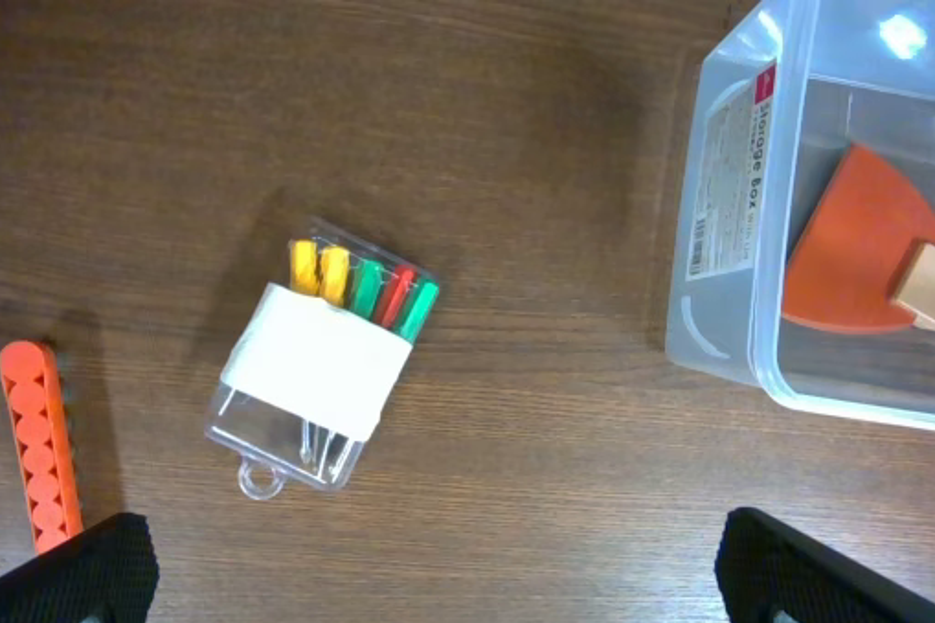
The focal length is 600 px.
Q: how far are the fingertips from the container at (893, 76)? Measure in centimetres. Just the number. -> 35.4
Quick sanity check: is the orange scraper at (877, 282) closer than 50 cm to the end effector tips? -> yes
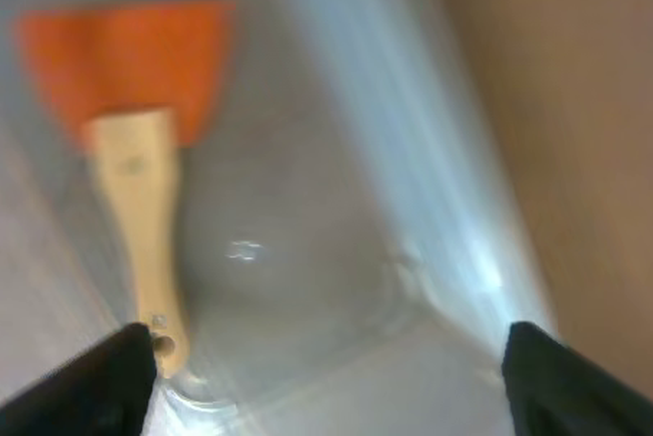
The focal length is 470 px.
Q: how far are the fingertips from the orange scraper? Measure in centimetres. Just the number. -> 19.5
